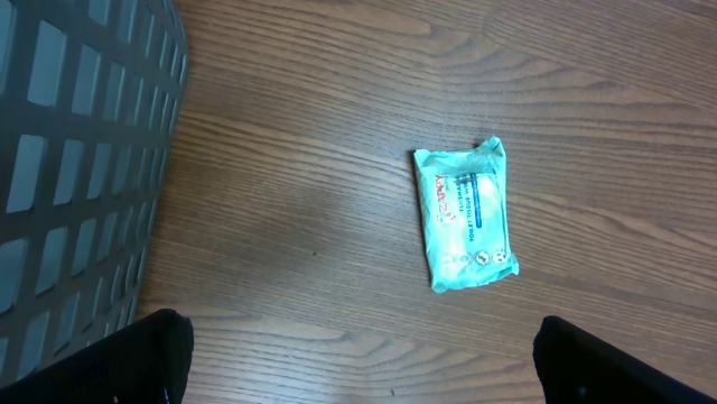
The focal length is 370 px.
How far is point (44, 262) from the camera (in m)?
0.140
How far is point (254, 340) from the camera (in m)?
0.326
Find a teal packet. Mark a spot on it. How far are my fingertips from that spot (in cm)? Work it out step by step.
Where the fingertips would meet: pixel (357, 332), depth ≈ 9.5 cm
Teal packet: pixel (462, 175), depth ≈ 31.0 cm
Forward = object depth - fingertip depth = 31.0 - 9.5 = 21.5 cm
Right of the fingertips ≈ 8.7 cm
Down from the fingertips ≈ -5.7 cm
Straight-line distance = √(forward² + right² + down²) = √(21.5² + 8.7² + (-5.7)²) = 23.9 cm
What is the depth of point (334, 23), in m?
0.309
